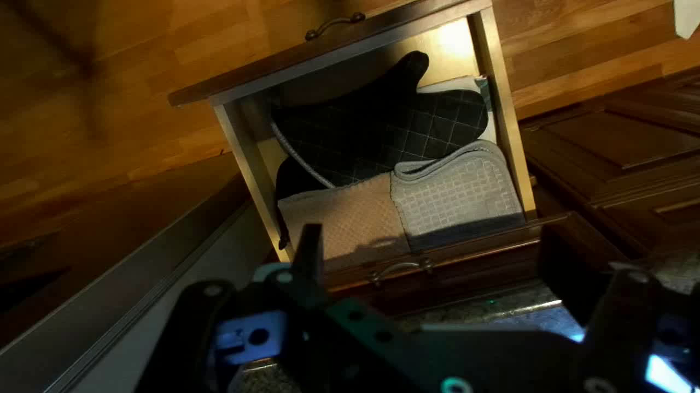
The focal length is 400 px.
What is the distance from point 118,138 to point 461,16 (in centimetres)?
127.7

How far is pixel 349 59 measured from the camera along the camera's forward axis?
25.81 inches

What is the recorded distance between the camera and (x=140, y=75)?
1310 mm

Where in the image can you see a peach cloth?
(350, 219)

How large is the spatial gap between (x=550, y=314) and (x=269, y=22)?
112.6cm

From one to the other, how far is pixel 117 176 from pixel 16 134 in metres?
0.38

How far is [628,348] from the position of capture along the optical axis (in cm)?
8.1

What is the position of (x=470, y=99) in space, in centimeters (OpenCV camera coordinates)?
(17.9, -15.1, 61.1)

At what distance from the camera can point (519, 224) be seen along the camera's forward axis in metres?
0.65

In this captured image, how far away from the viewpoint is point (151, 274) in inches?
22.99

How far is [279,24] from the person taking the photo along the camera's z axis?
3.957ft

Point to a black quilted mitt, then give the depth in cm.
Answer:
[432,125], 63.8 cm

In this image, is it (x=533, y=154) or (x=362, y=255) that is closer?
(x=362, y=255)

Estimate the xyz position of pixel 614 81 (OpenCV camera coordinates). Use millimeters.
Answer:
(739, -330, 1133)

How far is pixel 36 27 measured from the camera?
1.30 metres

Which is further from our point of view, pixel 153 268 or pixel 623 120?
pixel 623 120

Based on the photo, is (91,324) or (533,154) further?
(533,154)

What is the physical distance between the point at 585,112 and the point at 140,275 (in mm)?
1036

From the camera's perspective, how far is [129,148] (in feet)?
4.61
